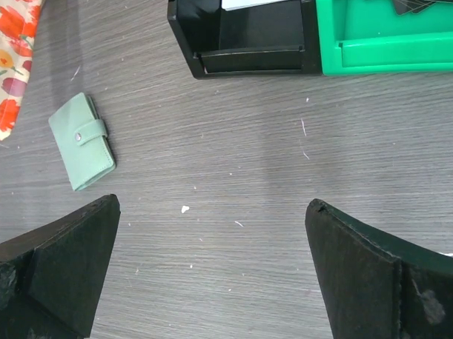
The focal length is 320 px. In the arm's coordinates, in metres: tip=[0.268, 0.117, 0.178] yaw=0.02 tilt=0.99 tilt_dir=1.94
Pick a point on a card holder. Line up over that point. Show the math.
Card holder: pixel (78, 127)
Where the gripper would land: (296, 188)
Error right in the image ≈ -0.269 m
Error up in the image ≈ 0.073 m
Image right, in the arm's axes = (cos(yaw), sin(yaw)) = (cos(0.02), sin(0.02)) = (1.000, 0.020)
Image up, in the arm's axes = (-sin(yaw), cos(yaw)) = (-0.020, 1.000)
Move = error right × image right + error up × image up = -0.269 × (1.000, 0.020) + 0.073 × (-0.020, 1.000) = (-0.270, 0.068) m
Target = tip + move = (0.268, 0.117) + (-0.270, 0.068) = (-0.002, 0.185) m
Length of the move = √((-0.270)² + 0.068²) = 0.278 m
Lined up already (within 0.02 m)? 0.278 ≥ 0.02, so no
